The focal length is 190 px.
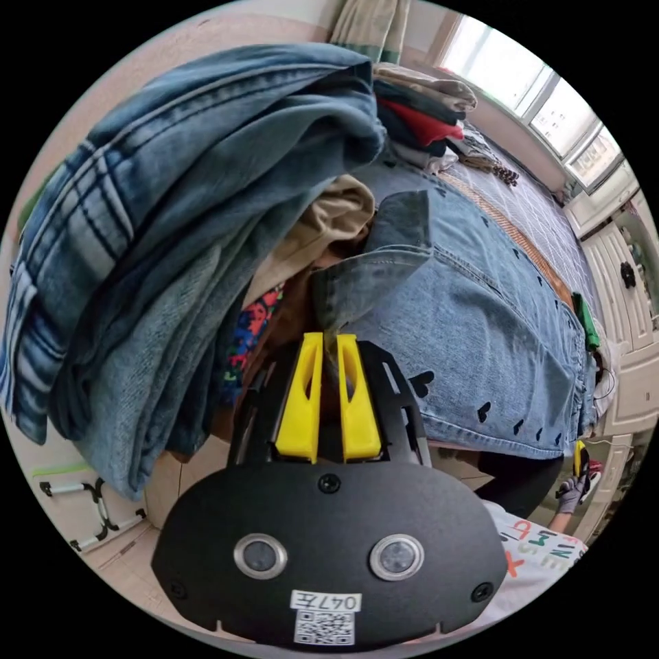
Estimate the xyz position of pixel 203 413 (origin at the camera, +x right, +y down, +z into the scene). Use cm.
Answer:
(-15.8, 9.6, 19.8)

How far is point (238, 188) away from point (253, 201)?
0.065 feet

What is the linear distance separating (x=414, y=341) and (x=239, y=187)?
17.32 inches

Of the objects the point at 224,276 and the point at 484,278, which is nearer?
the point at 224,276

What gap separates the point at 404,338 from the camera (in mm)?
434

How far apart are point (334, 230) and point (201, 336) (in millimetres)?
252

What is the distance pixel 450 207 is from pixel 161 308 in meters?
0.929

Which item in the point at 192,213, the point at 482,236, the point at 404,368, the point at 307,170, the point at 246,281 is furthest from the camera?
the point at 482,236

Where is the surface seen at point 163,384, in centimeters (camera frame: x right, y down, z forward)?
(-15.0, 4.3, 13.0)

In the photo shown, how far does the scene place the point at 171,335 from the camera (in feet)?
0.400

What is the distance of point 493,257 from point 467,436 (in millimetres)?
664

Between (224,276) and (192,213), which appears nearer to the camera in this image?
(192,213)

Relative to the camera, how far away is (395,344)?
426 mm

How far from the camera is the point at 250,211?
12.7 centimetres

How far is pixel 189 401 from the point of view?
7.29 inches

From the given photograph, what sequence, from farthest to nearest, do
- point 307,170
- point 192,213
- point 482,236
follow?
1. point 482,236
2. point 307,170
3. point 192,213

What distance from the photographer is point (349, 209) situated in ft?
0.918

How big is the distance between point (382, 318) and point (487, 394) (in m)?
0.400

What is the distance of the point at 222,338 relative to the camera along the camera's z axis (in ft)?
0.709

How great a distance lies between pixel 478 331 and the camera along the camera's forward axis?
47.4cm

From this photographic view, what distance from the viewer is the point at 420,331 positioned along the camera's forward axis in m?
0.445

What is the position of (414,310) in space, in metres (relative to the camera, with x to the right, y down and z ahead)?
(0.206, -0.063, 0.455)

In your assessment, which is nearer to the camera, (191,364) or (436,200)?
(191,364)
